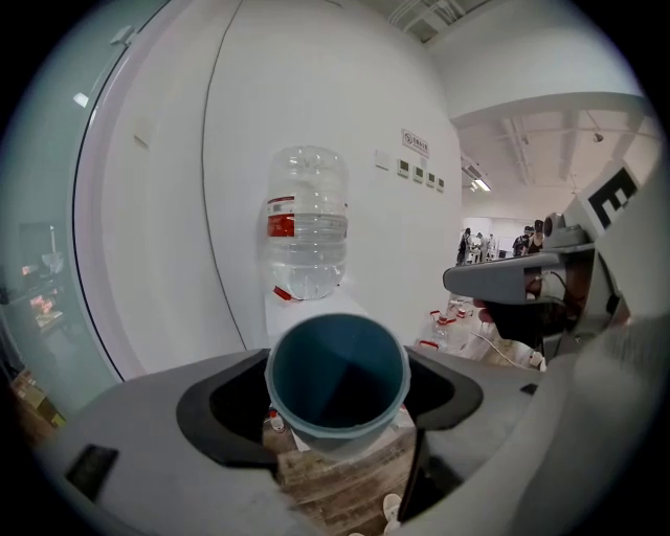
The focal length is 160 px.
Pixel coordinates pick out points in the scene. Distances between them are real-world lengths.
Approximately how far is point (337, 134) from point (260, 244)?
0.586 metres

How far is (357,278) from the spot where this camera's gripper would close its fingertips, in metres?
0.685

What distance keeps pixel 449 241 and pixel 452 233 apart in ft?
0.260

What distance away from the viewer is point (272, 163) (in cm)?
37.8

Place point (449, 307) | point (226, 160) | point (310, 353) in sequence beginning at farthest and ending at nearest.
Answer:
point (449, 307), point (226, 160), point (310, 353)

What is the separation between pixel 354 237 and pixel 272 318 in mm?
502

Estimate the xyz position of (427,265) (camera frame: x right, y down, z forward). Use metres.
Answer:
(0.657, -0.024, 1.030)

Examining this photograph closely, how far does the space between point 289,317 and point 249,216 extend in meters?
0.384

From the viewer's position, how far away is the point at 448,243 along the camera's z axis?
3.647 ft

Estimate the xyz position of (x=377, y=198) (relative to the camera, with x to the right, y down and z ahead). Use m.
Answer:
(0.211, -0.355, 0.740)

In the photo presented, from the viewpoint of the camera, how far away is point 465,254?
4546 millimetres

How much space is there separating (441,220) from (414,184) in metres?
0.388

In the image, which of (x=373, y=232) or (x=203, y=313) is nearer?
(x=203, y=313)

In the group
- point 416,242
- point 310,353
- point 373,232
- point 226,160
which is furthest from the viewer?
point 416,242

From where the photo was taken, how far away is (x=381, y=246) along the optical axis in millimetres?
811

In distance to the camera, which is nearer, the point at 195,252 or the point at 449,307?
the point at 195,252

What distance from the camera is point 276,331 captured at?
0.372 m

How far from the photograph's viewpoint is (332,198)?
40.2 cm

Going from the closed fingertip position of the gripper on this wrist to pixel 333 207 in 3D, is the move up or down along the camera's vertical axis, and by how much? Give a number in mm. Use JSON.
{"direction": "up", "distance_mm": 218}

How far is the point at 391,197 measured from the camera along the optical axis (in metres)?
0.776

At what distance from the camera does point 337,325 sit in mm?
100

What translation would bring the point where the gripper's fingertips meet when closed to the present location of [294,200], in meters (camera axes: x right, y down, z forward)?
(-0.109, -0.224, 0.258)

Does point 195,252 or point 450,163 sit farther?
point 450,163

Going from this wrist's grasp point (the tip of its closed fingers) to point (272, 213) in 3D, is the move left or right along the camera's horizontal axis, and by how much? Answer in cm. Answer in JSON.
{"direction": "left", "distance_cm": 17.7}

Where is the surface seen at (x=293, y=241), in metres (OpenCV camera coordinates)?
(-0.106, -0.070, 0.389)

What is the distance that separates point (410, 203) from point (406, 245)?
0.253 meters

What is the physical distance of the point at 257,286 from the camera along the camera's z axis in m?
0.574
